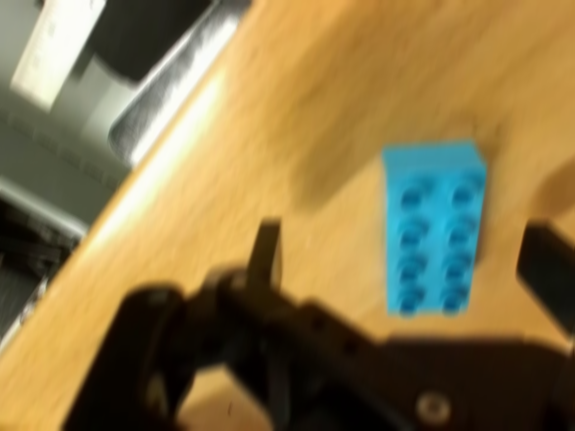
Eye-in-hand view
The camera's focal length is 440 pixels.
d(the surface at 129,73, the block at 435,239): 8.5 inches.
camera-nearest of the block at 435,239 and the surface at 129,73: The block at 435,239.
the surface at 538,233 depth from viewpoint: 5.6 inches.
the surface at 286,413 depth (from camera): 3.9 inches.
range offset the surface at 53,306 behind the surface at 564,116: 3.0 inches.
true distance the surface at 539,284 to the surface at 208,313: 4.3 inches.
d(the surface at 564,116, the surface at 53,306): 9.1 inches.
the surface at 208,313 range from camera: 4.4 inches.
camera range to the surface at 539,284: 5.6 inches.
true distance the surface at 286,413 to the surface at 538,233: 4.1 inches.
